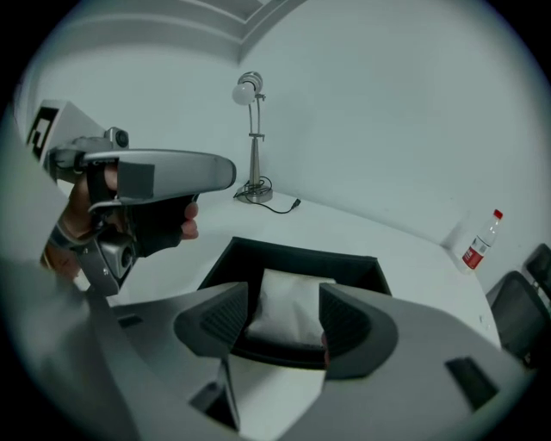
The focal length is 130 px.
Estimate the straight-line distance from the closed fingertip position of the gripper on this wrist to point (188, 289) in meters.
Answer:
0.198

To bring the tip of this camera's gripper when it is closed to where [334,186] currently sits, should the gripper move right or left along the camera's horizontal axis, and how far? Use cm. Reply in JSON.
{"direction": "right", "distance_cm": 22.8}

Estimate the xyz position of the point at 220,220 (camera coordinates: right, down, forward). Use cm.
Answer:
(-17.7, 0.5, 38.5)

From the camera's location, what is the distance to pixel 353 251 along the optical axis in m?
0.296

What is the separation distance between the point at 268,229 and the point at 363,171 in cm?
38.0

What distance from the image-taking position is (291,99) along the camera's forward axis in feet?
1.352

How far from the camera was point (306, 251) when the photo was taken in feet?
0.525

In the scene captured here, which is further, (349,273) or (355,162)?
(355,162)

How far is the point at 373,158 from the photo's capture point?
354 mm

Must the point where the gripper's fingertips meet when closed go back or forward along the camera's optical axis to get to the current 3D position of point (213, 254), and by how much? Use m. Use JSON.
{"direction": "forward", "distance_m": 0.167}

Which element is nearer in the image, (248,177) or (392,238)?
(392,238)

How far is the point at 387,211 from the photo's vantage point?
387 mm

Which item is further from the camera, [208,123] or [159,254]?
[208,123]

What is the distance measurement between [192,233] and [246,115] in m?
0.713

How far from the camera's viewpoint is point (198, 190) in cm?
7.6

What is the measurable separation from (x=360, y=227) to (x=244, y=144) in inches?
27.21

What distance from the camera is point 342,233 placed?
356 mm

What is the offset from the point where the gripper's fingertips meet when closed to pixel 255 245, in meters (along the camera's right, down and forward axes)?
(-0.023, -0.018, 0.062)

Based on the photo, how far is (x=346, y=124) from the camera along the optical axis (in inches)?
13.95

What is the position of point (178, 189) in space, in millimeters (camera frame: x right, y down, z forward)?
(-59, -18, 66)

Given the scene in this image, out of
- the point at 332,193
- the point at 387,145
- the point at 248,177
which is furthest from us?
the point at 248,177

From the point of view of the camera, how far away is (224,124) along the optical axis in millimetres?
559

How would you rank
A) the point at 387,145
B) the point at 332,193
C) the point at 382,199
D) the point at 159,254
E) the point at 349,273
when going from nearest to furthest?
the point at 349,273 → the point at 159,254 → the point at 387,145 → the point at 382,199 → the point at 332,193

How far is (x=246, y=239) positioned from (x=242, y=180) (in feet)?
2.174

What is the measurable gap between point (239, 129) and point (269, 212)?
1.755 ft

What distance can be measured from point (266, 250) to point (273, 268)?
0.103 ft

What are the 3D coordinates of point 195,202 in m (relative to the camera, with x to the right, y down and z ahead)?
(-0.073, -0.015, 0.103)
